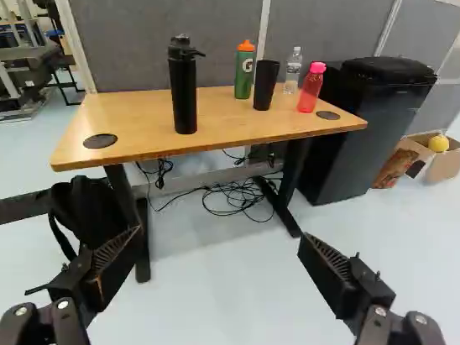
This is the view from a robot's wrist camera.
Prompt: In an upside-down mirrored copy of this picture, flipped only top to bottom, which half holds the black backpack near (87, 210): left or right?
Response: left

Prompt: Moving the black backpack near (87, 210) away from the photo's centre by pulling: which side is the puller on, right or left?
Response: left

Prompt: If a photographer sorted just the tall black bottle near (185, 96) and the green bottle near (244, 74) into near and far layers, would the tall black bottle near (185, 96) go in the background or the foreground?
Response: the foreground

Prompt: Scanning the image like a line of Arabic text, which would you come to first, the green bottle near (244, 74) or the grey partition?
Response: the green bottle

Prompt: Sweeping your gaze up the frame from its lower edge, which would you notice first, the tall black bottle near (185, 96) or the grey partition?
Response: the tall black bottle

